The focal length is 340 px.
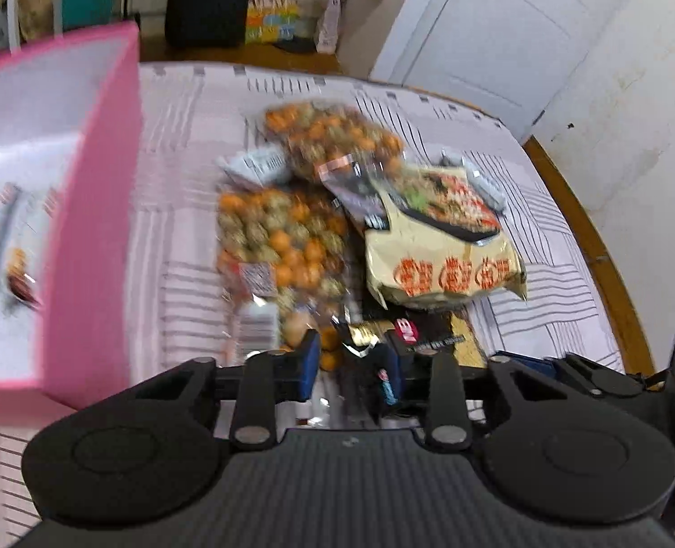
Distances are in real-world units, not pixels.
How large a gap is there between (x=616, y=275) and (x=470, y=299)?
1.427 meters

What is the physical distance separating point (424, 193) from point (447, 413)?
0.216 metres

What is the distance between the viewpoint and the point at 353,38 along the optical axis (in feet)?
4.059

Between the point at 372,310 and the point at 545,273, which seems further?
the point at 545,273

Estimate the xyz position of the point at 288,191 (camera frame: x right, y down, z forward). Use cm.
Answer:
(-3.6, -6.1, 24.3)

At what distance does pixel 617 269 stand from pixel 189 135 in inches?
63.33

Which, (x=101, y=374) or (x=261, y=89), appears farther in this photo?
(x=261, y=89)

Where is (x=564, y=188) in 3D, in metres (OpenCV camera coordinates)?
(1.127, -0.417, 1.351)

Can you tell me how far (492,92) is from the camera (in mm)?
1245

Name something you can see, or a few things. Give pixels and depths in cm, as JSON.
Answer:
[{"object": "beige packet", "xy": [443, 247], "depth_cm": 21.5}, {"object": "open pink box", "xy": [92, 233], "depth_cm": 13.3}]

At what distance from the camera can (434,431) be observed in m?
0.062

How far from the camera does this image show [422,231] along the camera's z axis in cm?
22.0

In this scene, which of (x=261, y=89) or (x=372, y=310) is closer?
(x=372, y=310)

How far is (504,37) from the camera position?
983 millimetres

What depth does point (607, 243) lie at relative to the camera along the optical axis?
3.789 ft

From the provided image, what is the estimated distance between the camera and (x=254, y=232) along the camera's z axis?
8.39 inches

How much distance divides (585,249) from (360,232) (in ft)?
5.071

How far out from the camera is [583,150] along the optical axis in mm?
1211
